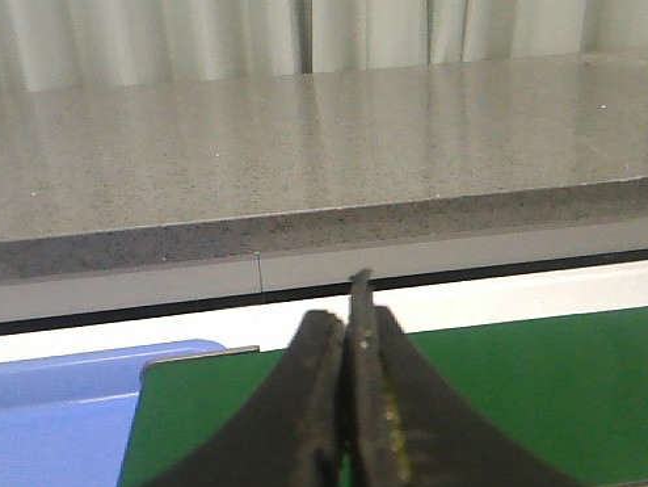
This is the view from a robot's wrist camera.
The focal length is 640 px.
Estimate depth: the point at (480, 67). Give it in centimetres. Answer: 113.6
is the camera less than 90 centimetres away from the point at (304, 198)
(Y/N) Answer: Y
How far into the scene is the point at (37, 467), counting from the camera, in centimetres? Answer: 45.9
I wonder if the point at (81, 422) is further away from the camera than the point at (545, 355). (Y/N) Answer: Y
In three-dimensional space, how far apart are the point at (545, 355) and the point at (25, 355), in centimetres? Answer: 43.5
